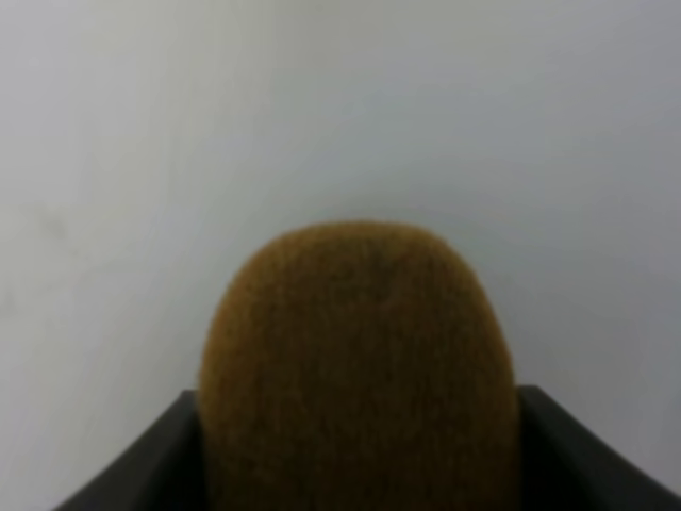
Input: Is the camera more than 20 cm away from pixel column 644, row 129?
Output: Nope.
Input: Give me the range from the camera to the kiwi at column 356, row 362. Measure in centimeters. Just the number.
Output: 9.4
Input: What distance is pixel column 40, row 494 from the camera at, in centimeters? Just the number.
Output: 13.8
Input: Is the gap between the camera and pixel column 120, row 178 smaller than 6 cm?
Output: Nope.
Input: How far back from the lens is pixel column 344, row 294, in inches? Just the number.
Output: 3.8
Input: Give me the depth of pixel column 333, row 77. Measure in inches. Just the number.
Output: 5.1
